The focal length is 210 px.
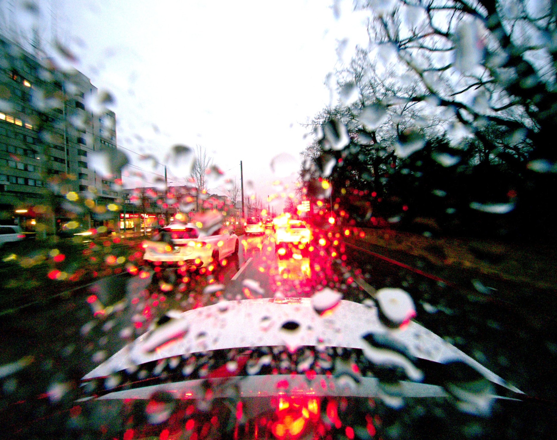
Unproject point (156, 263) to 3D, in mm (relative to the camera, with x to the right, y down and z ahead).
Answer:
(-3097, 1090, 5146)

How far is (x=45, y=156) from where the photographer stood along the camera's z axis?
5.26 metres

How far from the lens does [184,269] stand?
17.2 feet

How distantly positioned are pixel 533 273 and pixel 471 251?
1.28 m

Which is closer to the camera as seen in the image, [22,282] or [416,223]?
[22,282]

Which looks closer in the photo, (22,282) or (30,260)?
(22,282)

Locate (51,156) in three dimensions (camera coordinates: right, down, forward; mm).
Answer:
(-5932, -1581, 5345)

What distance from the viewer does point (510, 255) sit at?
4.26 metres

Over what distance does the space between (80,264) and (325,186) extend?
22.7m

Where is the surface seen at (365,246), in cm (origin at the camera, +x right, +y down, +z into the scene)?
(409, 135, 1029)

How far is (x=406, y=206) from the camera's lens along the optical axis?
9884 millimetres

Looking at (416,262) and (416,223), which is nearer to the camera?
(416,262)

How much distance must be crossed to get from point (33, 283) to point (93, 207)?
4615cm

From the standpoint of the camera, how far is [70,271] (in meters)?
5.76

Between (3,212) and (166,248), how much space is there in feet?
160

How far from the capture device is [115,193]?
62.0 meters

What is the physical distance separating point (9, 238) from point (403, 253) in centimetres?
2432

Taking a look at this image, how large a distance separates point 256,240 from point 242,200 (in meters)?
11.3

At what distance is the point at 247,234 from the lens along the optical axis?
67.0ft

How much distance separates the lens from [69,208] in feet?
117

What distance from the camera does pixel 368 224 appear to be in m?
13.5

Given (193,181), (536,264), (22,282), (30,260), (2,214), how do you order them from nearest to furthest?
(536,264)
(22,282)
(30,260)
(193,181)
(2,214)

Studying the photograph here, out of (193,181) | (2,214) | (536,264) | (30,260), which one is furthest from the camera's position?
(2,214)
